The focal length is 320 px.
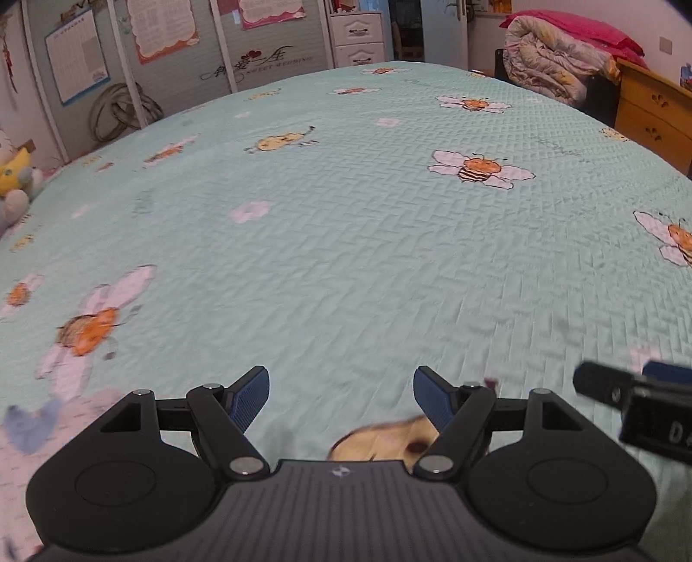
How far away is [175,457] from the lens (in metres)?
0.058

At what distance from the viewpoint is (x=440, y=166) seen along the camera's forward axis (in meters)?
0.403

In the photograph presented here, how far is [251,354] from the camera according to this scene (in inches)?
9.10

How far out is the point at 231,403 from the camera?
105mm

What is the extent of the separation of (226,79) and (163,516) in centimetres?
235.7

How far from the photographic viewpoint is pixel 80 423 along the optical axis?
195 mm

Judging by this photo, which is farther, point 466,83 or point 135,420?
point 466,83

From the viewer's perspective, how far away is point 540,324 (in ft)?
0.699

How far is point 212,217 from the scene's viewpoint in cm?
38.6

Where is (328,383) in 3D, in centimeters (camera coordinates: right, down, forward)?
(-0.8, 5.9, 20.7)

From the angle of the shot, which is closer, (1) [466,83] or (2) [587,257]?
(2) [587,257]

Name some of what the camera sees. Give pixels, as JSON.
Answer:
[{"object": "rolled blanket", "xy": [558, 56]}, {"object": "wooden dresser", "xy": [653, 113]}]

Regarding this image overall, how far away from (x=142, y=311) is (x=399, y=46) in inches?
198.97

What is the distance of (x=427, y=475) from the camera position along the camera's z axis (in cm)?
5.7

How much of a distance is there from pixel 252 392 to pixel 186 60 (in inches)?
92.06

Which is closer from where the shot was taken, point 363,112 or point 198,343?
point 198,343

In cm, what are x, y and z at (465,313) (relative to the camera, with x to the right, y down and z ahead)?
(9.4, 1.5, 23.1)

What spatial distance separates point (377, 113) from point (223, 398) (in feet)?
2.174
